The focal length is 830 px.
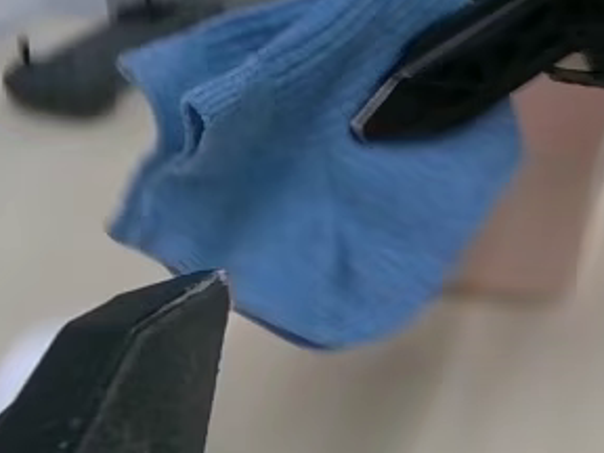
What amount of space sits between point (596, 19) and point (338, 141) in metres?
0.084

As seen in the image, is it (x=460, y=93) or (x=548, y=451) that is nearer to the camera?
(x=460, y=93)

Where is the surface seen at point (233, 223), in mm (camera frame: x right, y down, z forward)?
(-18, -1, 232)

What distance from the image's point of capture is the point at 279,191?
23.5cm

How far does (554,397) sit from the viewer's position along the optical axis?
14.24 inches

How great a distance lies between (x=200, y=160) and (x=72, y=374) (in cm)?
14.7

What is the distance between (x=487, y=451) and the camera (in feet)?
1.115

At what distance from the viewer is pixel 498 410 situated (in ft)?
1.176

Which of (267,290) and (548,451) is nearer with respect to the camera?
(267,290)

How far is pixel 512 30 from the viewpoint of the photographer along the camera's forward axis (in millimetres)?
233

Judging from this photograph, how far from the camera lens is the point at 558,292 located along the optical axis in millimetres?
404

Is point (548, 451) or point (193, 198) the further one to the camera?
point (548, 451)

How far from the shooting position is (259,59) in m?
0.214

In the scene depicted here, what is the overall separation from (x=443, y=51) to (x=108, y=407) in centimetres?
18.0

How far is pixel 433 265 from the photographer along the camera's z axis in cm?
23.7

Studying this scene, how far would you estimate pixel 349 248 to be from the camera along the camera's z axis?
0.771 feet

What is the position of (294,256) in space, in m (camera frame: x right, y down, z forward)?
(-0.001, 0.008, 0.233)

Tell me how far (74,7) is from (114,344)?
2.890 feet

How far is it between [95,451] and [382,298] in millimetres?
173

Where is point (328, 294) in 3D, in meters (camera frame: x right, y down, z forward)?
(0.008, 0.019, 0.233)

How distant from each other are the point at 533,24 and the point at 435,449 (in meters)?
0.188
